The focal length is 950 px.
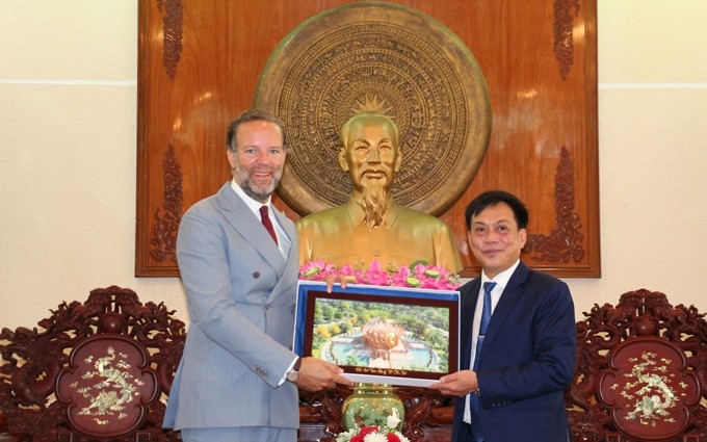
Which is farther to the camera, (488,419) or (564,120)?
(564,120)

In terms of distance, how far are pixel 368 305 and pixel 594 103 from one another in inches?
88.6

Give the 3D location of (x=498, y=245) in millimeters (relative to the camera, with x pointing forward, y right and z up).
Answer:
(2611, 399, -69)

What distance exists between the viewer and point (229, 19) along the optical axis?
179 inches

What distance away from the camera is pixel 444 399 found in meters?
3.89

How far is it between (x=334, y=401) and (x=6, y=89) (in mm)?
2285

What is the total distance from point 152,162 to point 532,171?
1.80 meters

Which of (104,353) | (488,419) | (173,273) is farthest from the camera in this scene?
(173,273)

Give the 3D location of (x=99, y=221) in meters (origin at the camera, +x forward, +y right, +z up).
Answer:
(4.51, -1.21, 0.00)

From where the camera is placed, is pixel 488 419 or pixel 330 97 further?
pixel 330 97

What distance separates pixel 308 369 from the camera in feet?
8.45

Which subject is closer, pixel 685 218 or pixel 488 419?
pixel 488 419

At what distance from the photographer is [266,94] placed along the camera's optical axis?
14.5 feet

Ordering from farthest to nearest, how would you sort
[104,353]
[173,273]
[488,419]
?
[173,273] → [104,353] → [488,419]

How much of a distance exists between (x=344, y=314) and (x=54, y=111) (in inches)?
95.6

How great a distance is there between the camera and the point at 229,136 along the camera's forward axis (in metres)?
2.73

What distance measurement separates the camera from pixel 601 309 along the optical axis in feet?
12.1

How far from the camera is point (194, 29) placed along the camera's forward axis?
4520mm

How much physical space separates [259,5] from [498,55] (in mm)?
1175

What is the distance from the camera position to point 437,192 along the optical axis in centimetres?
446

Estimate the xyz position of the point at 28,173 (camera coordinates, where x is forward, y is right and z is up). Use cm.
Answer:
(451, -155, 23)

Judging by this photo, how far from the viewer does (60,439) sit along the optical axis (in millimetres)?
3449

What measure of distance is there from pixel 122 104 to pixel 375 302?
7.49 ft
